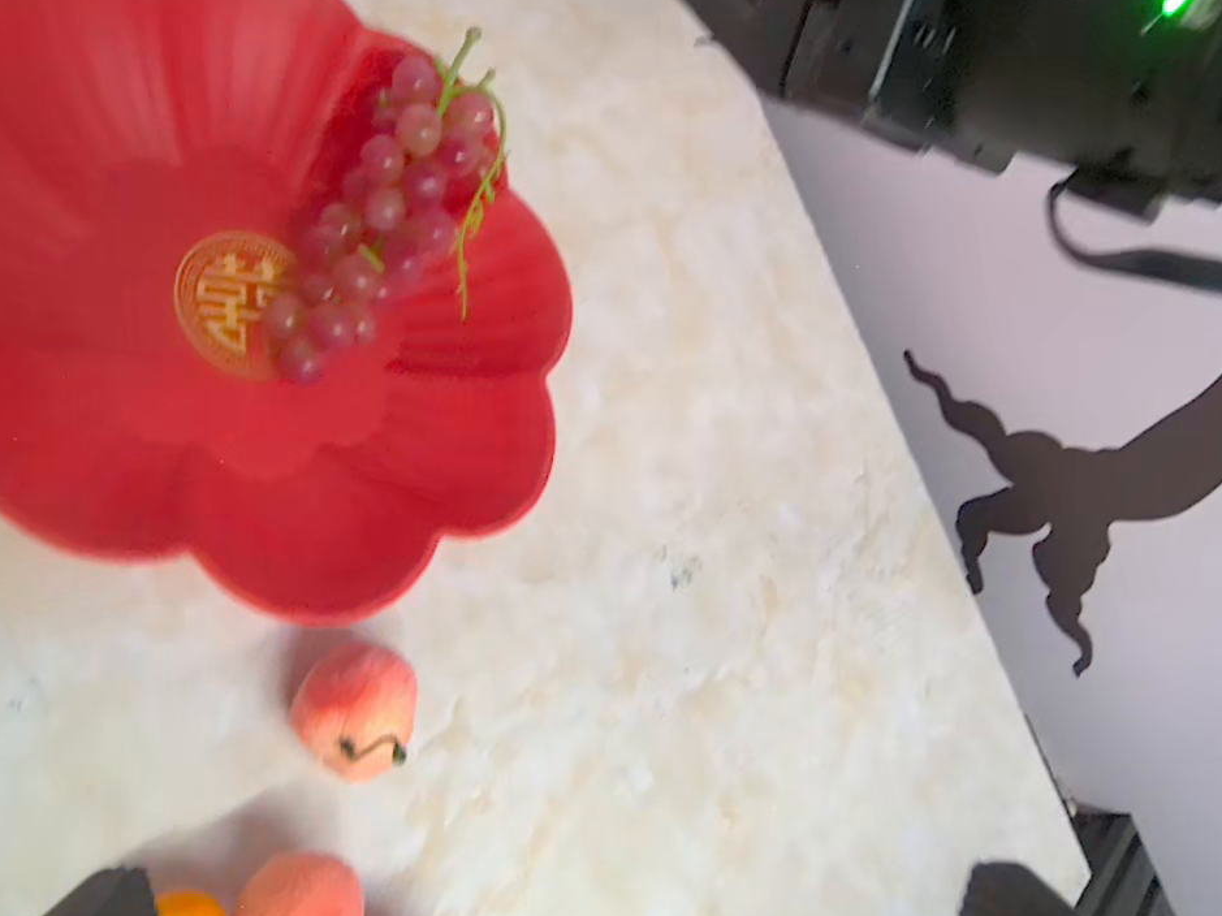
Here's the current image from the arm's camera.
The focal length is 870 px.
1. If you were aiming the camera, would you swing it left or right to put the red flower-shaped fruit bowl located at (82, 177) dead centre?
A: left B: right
A
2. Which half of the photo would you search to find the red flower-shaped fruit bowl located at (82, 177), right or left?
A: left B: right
A
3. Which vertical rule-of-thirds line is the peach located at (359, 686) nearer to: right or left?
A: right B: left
B
